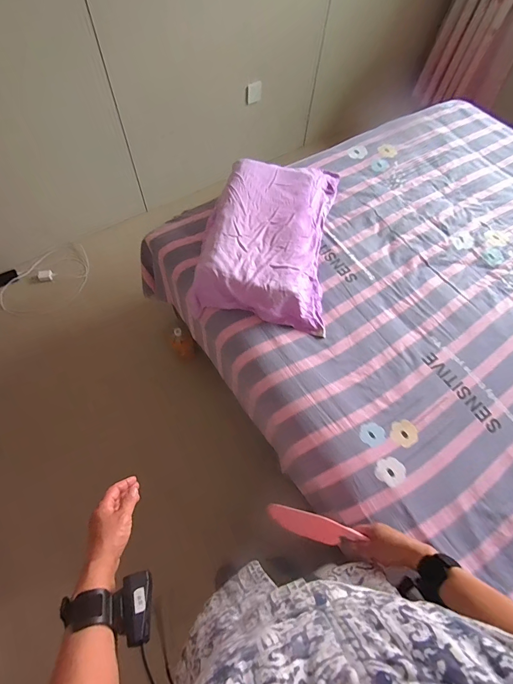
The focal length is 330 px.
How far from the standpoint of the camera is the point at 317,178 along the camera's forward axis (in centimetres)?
119.8

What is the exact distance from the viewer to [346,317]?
1.020m

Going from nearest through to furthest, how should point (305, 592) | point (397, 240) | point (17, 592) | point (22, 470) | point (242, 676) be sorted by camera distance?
1. point (242, 676)
2. point (305, 592)
3. point (397, 240)
4. point (17, 592)
5. point (22, 470)

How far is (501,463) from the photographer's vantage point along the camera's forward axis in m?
0.841

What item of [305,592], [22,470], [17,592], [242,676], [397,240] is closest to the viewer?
[242,676]

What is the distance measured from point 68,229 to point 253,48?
1360 mm

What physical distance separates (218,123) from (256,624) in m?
2.122

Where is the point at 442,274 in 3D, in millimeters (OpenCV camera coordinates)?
(618, -225, 1105)

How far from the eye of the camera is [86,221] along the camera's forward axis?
6.485 feet

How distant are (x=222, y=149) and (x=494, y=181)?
137.6 centimetres

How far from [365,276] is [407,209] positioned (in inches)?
14.03

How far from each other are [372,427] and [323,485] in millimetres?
202

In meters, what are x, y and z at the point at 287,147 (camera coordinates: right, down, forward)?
(0.191, -1.202, 2.038)

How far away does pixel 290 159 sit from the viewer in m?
2.104

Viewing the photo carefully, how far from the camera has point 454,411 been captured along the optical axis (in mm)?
903

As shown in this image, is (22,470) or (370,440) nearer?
(370,440)

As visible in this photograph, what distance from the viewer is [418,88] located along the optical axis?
1.991 metres

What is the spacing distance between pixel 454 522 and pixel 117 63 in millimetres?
2079

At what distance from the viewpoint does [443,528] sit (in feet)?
2.487

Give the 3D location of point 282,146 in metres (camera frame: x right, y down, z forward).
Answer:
(0.157, -1.197, 2.025)

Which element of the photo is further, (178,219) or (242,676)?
(178,219)

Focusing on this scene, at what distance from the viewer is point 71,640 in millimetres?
340

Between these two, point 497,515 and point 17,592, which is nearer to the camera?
point 497,515
